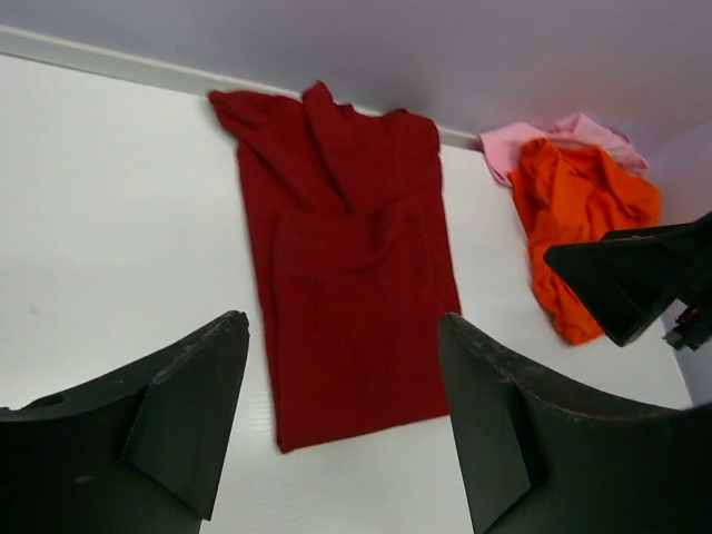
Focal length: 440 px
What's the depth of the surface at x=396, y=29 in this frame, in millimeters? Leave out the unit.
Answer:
469
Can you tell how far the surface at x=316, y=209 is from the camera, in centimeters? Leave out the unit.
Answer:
46.5
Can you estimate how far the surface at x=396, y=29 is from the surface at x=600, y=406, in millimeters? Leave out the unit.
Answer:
491
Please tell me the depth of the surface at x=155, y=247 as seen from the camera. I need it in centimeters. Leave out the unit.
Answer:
38.6
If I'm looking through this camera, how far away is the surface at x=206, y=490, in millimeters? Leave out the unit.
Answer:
114
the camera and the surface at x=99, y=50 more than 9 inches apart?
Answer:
Yes.
